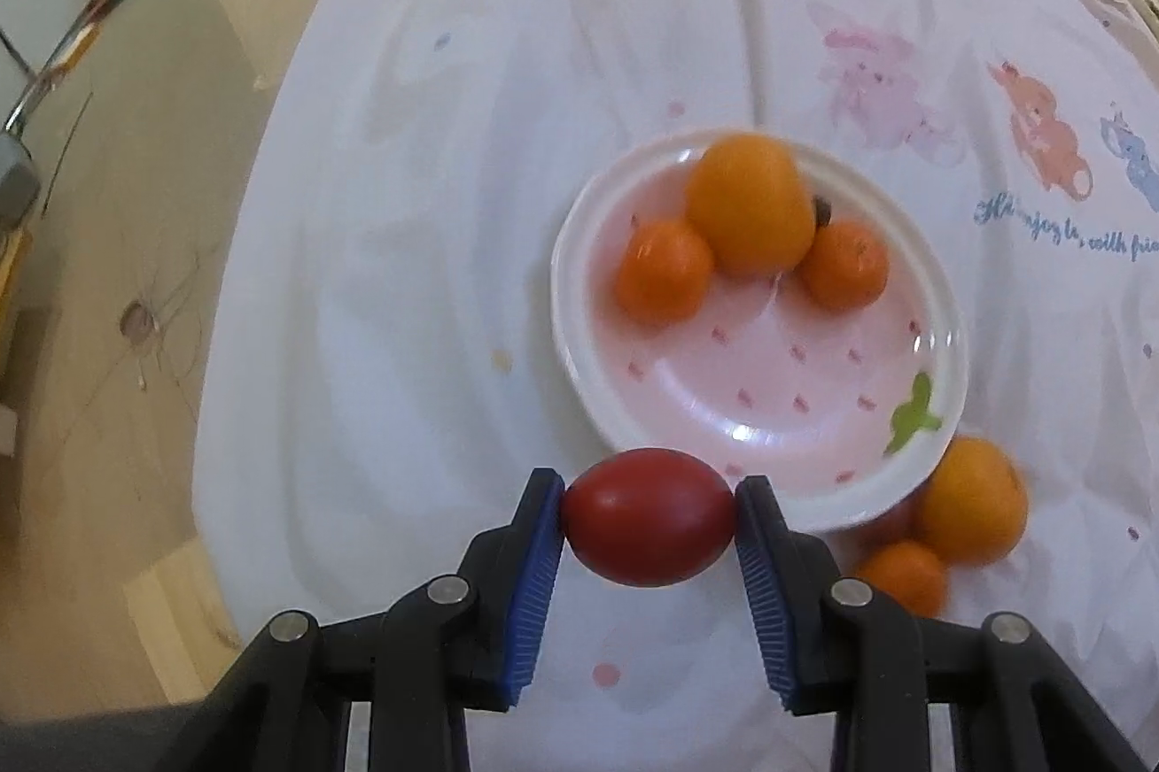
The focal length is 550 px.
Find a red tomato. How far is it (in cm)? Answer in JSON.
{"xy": [650, 518], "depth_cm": 10.7}
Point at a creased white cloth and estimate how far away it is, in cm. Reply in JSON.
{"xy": [556, 93], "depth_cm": 26.4}
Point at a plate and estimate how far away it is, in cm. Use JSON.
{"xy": [856, 500], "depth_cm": 20.2}
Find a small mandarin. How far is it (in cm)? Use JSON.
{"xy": [903, 577], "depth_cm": 18.8}
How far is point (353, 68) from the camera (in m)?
0.24
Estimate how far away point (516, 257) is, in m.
0.22
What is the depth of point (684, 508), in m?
0.11
